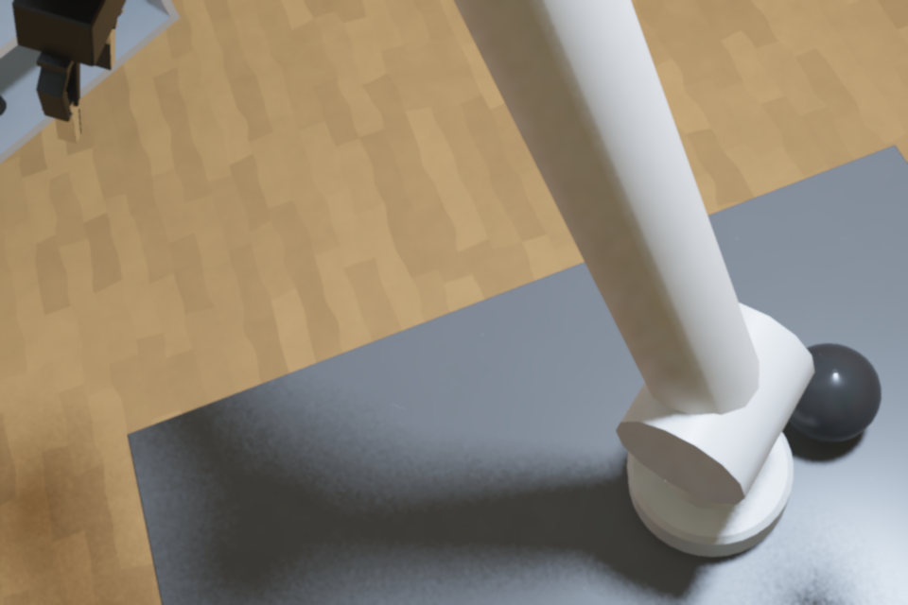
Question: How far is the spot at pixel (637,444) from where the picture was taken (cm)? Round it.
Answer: 68 centimeters

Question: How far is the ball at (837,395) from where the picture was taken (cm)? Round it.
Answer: 75 centimeters

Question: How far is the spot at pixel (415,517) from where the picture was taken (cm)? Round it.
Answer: 82 centimeters

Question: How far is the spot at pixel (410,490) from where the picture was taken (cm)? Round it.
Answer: 83 centimeters

